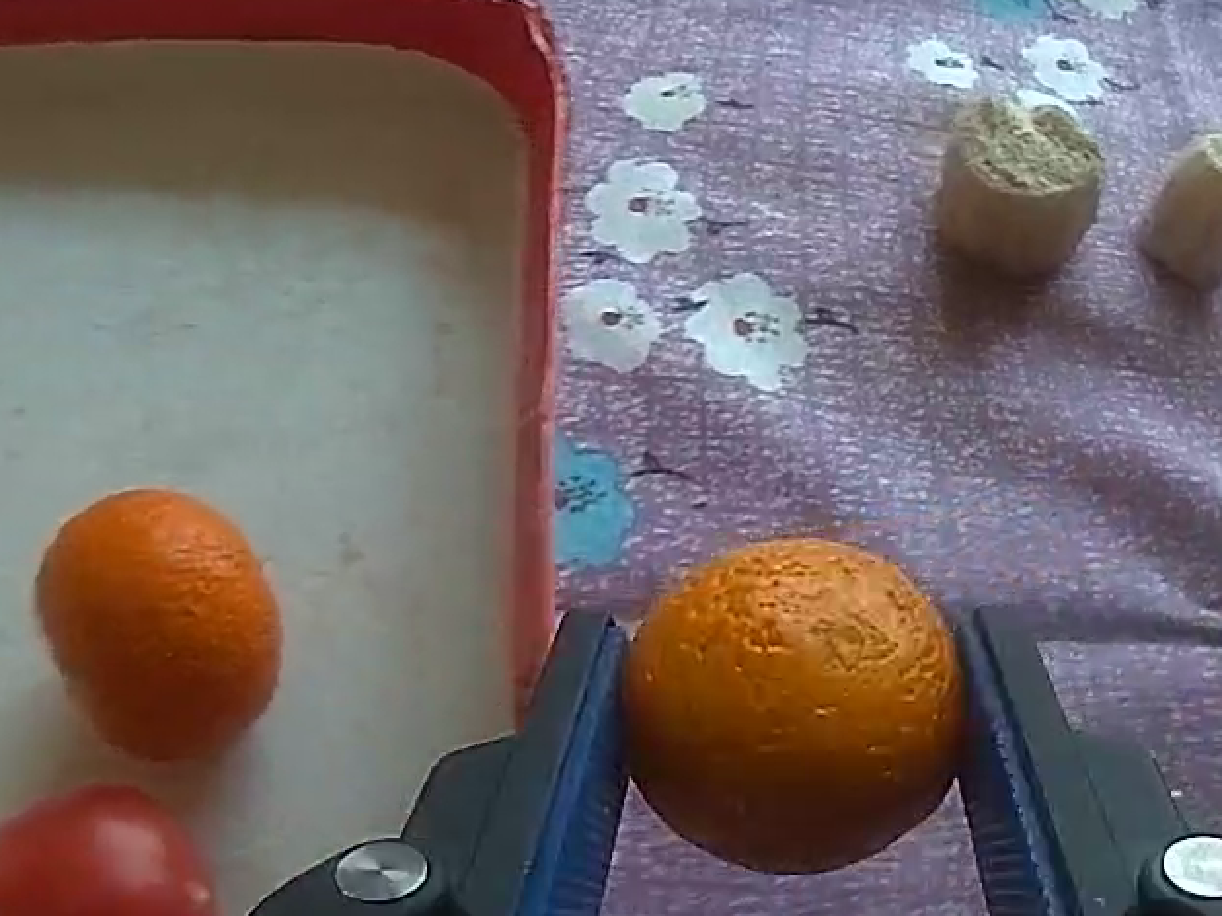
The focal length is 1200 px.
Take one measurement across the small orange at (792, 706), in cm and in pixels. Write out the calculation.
Physical size ≈ 3.2 cm
Opposite edges: (792, 540), (792, 872)
Apparent size = 872 - 540 = 332 px
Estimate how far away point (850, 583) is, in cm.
11.1
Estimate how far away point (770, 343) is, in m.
0.222
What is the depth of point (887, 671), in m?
0.105
